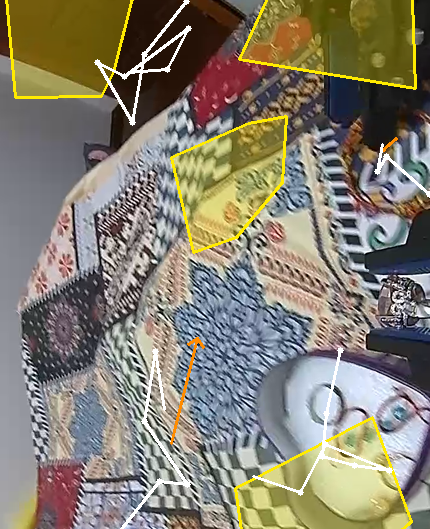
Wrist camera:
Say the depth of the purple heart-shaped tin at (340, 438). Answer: 18.4 cm
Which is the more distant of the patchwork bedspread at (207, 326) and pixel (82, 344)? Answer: pixel (82, 344)
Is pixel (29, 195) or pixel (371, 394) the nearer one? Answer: pixel (371, 394)
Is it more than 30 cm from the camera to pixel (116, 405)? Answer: yep
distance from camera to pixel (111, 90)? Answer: 204.0 cm
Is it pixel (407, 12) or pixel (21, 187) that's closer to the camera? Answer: pixel (407, 12)
